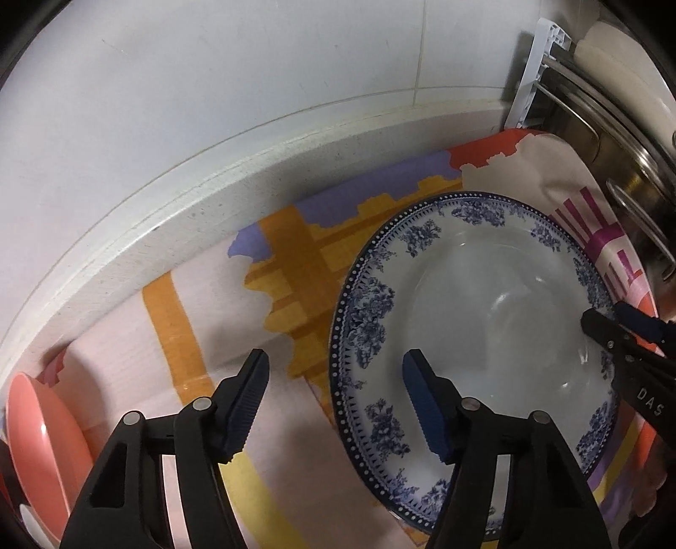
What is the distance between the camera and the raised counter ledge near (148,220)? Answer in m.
I'd estimate 0.116 meters.

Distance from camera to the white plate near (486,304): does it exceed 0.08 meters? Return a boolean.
true

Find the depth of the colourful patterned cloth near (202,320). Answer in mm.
Roughly 130 millimeters.

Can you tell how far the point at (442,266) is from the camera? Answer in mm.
The depth is 137 millimeters.

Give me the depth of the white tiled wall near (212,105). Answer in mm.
Depth: 96 millimeters.

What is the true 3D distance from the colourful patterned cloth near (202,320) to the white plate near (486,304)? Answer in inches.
They're about 6.3 inches apart.

